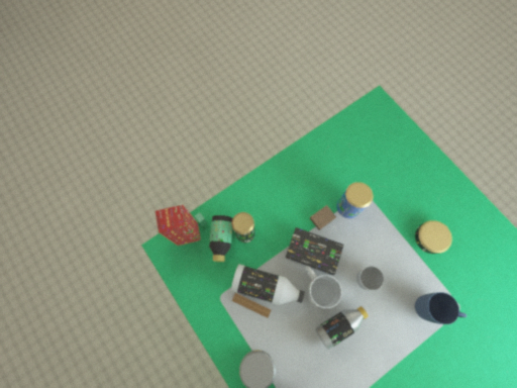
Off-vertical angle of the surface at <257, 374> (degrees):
90
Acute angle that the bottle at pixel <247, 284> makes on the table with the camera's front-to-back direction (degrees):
72
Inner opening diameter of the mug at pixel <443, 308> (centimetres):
7
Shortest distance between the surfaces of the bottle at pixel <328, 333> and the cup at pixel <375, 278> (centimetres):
4
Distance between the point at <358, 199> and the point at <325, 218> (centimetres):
12
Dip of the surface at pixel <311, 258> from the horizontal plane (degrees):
1
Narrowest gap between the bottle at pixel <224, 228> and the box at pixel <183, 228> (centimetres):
3
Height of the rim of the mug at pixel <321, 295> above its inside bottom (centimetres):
6
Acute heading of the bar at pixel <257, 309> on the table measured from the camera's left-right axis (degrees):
25
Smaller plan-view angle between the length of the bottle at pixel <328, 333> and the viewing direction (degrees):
62
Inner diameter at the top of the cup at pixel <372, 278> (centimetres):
6
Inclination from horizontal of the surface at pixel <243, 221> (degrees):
0
